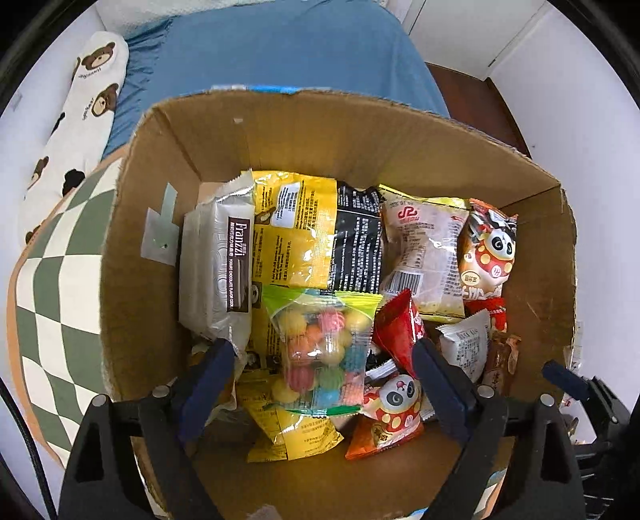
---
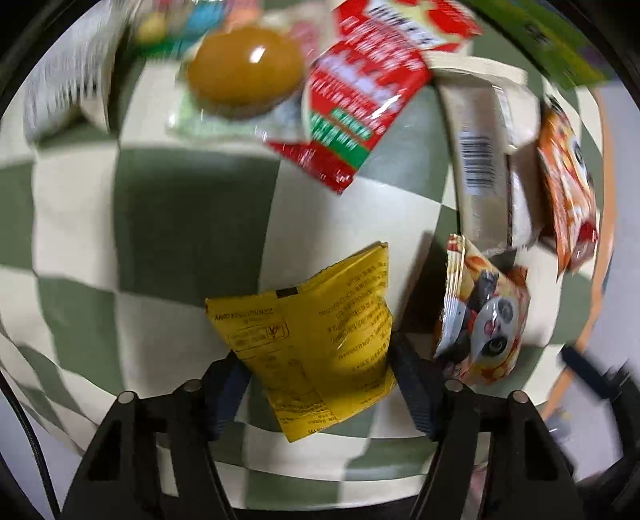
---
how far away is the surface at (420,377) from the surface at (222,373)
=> 2.7 inches
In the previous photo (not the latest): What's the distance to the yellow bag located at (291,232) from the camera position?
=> 5.7 inches
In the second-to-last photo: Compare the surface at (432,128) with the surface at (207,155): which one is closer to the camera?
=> The surface at (432,128)
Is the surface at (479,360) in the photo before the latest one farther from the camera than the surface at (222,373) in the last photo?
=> Yes
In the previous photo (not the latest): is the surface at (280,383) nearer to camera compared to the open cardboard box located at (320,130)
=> No
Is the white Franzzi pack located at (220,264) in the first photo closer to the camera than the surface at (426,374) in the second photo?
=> No
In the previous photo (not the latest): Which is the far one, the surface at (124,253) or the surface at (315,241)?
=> The surface at (315,241)
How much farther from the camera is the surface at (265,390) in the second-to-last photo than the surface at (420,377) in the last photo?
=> 2.9 inches
